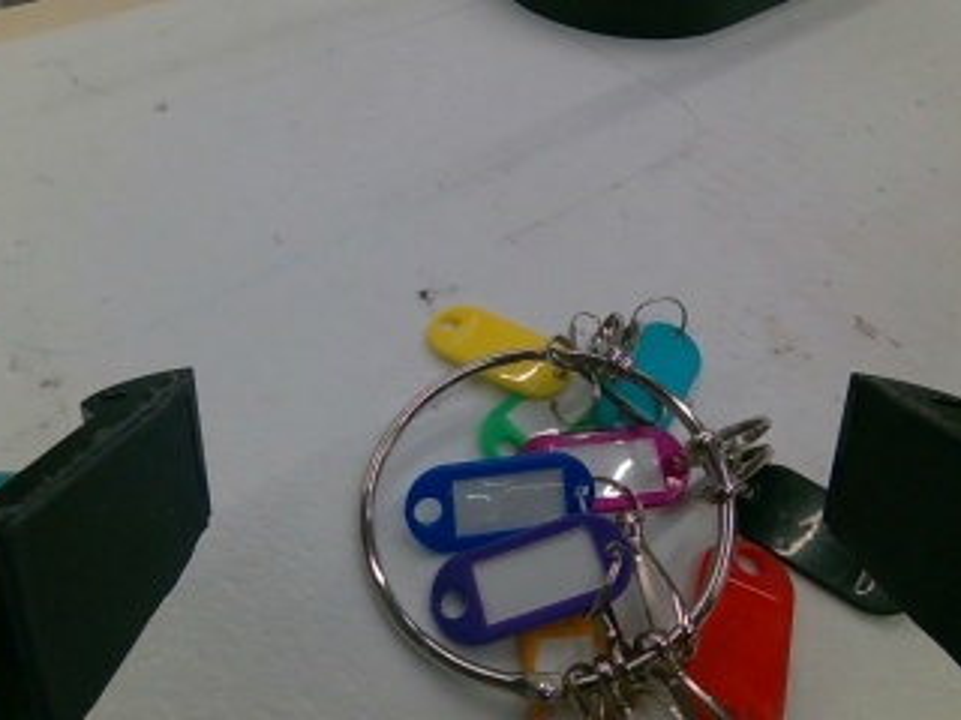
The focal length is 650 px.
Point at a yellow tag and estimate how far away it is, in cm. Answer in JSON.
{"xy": [475, 334], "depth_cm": 20.1}
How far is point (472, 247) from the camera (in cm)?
22.9
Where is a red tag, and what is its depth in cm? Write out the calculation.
Pixel: (740, 664)
Edges: (704, 626), (791, 634)
Apparent span = √((791 − 704)² + (634 − 626)²) = 87 px
Physical span ≈ 2.0 cm
Distance = focal length × physical span ÷ apparent span = 650 × 2.0 ÷ 87 = 14.9 cm
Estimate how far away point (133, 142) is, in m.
0.259
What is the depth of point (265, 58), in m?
0.301
